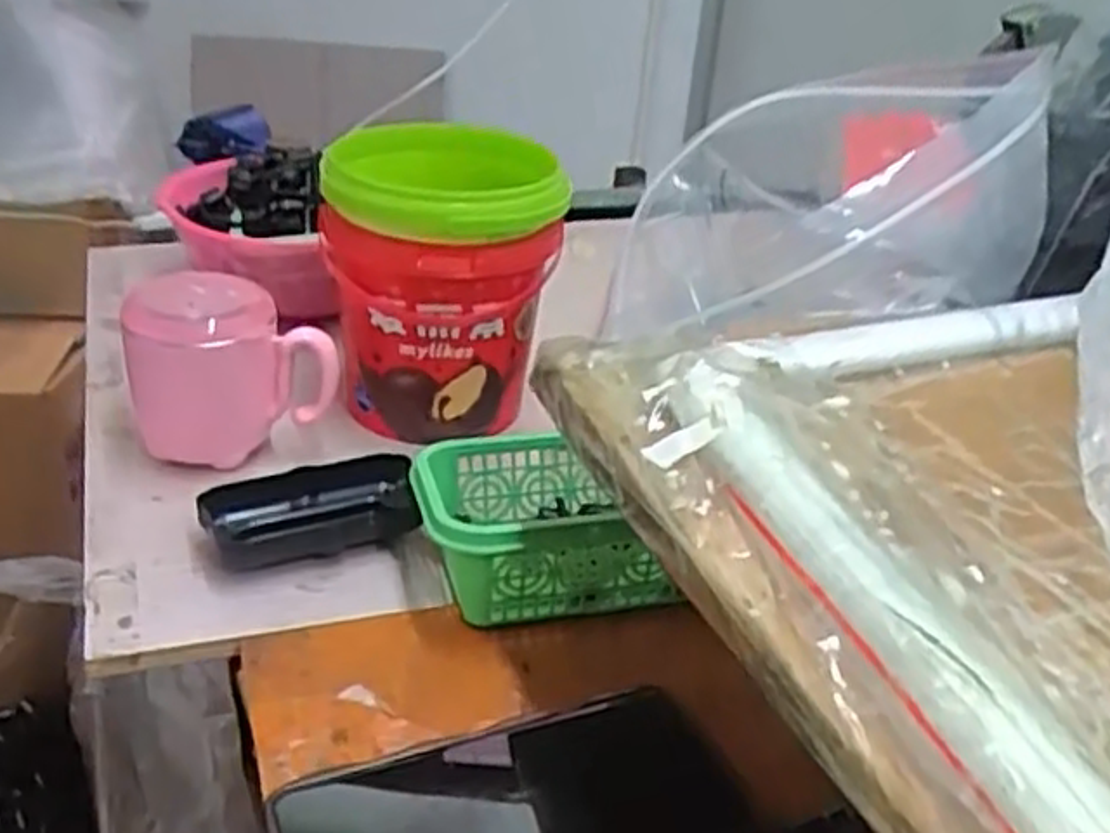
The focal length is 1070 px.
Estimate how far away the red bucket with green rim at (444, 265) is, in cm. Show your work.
Endpoints: (440, 123), (440, 441)
Actual size ~ 18.6 cm
Apparent size = 441 - 123 = 318 px
Depth = focal length * actual size / apparent size = 1070 * 18.6 / 318 = 62.6 cm
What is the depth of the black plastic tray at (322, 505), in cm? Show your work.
Endpoints: (206, 532), (413, 492)
Actual size ~ 10.6 cm
Apparent size = sqrt((413 - 206)**2 + (532 - 492)**2) = 211 px
Depth = focal length * actual size / apparent size = 1070 * 10.6 / 211 = 53.8 cm
